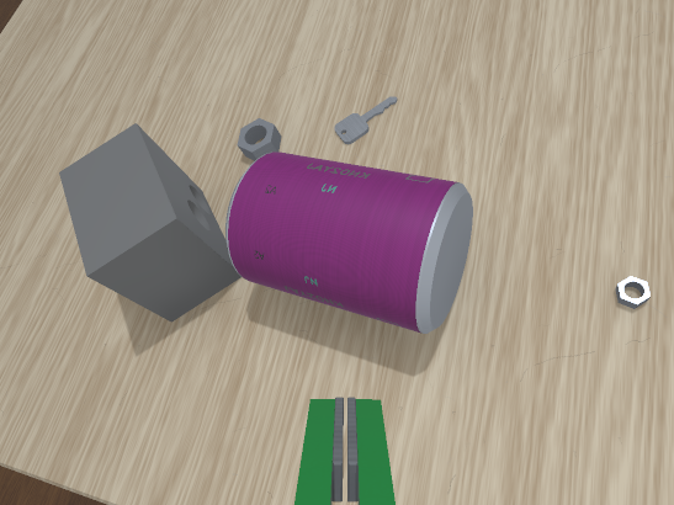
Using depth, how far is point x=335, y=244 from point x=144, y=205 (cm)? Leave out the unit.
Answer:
11.0
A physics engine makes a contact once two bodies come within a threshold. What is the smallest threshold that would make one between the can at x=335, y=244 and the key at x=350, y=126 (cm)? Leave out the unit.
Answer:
5.1
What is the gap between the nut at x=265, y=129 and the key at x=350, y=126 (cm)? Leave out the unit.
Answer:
4.0
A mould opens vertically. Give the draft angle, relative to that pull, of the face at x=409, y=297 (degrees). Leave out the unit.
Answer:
35
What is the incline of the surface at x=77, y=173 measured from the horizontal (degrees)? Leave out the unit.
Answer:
0
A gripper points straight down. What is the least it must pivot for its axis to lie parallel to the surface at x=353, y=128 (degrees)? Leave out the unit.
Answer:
89
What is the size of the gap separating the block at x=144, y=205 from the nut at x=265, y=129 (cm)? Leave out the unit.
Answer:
3.9
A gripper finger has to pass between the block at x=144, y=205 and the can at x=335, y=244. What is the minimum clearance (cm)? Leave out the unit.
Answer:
2.1
